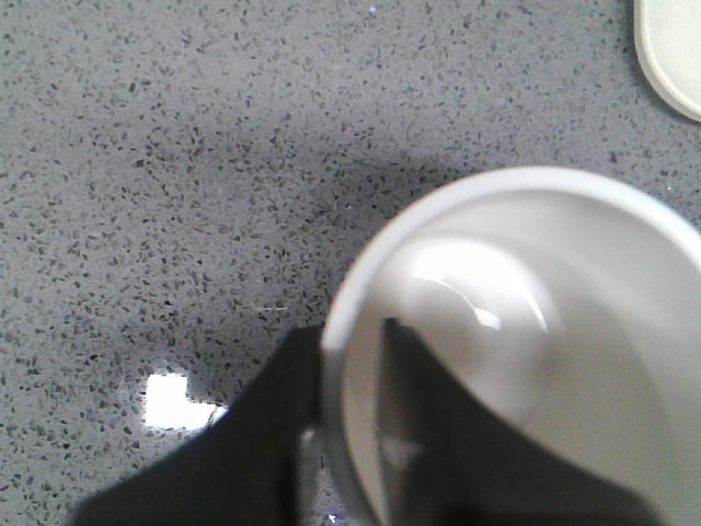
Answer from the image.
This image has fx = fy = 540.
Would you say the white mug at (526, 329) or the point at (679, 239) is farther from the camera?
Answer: The white mug at (526, 329).
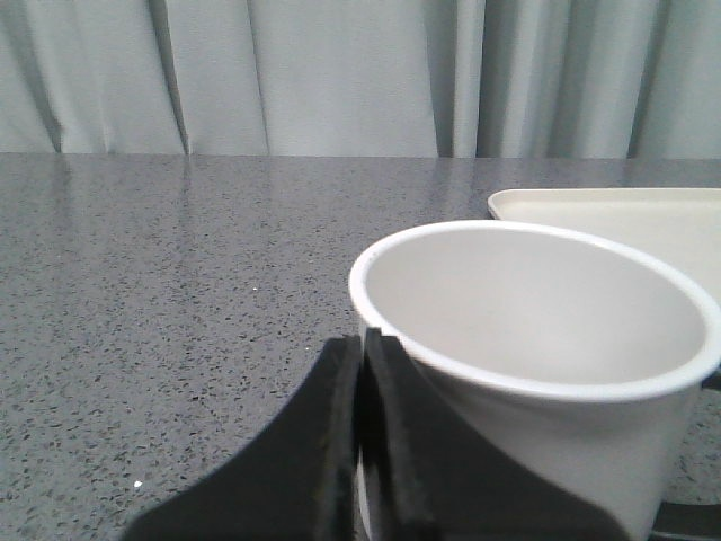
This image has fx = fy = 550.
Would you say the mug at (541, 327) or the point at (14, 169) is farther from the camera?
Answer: The point at (14, 169).
